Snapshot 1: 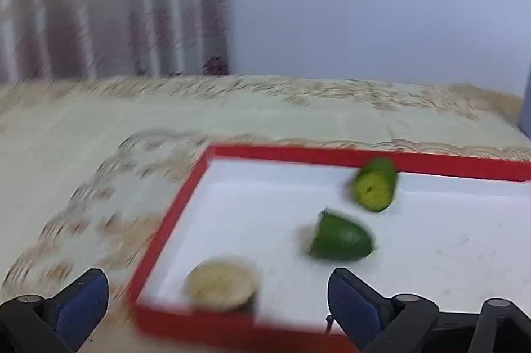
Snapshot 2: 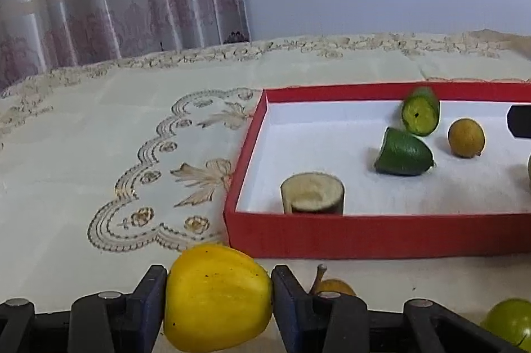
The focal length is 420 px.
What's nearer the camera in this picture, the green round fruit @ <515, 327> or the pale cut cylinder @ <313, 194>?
green round fruit
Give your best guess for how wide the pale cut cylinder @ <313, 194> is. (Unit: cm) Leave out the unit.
3.5
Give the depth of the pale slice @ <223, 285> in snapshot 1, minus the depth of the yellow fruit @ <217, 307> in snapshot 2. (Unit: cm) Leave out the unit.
7.8
